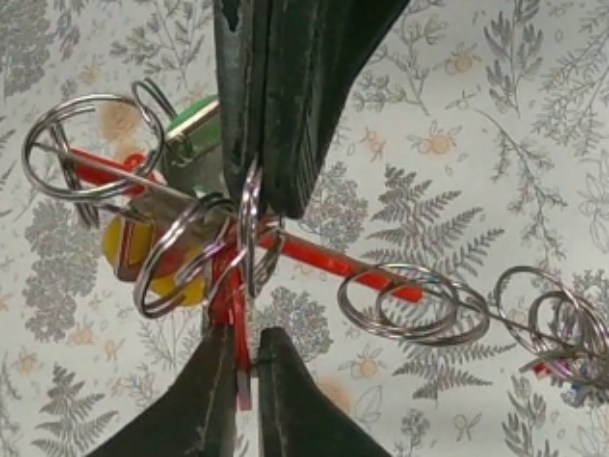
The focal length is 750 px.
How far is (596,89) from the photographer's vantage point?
48.0 centimetres

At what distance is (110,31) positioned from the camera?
0.628 metres

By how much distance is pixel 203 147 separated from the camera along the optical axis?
0.138 meters

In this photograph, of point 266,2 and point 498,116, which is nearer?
point 266,2

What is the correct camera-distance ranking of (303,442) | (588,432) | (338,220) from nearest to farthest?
(303,442) → (588,432) → (338,220)

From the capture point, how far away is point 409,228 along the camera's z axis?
502 millimetres

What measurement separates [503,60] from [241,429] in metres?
0.303

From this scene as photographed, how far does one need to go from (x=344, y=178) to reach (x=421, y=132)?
61 mm

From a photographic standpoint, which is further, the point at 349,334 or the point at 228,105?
the point at 349,334

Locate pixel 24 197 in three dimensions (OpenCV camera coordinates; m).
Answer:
(-0.239, -0.026, 0.624)

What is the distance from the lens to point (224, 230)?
13.3 cm

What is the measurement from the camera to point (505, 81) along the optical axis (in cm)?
50.1

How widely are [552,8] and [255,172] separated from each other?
1.446 ft

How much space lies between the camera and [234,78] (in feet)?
0.366

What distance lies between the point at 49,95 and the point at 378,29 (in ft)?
1.828

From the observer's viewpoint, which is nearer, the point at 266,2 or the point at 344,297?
the point at 266,2

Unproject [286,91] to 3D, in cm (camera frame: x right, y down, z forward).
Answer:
(-0.3, -2.0, 11.0)

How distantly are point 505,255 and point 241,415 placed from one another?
206 millimetres

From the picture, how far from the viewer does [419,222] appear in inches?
19.71

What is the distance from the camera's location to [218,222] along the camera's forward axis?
0.135 meters

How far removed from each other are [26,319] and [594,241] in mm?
428

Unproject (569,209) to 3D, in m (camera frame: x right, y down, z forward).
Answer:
(0.162, -0.012, 0.470)

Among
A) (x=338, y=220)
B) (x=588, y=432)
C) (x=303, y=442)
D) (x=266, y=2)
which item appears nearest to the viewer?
(x=303, y=442)
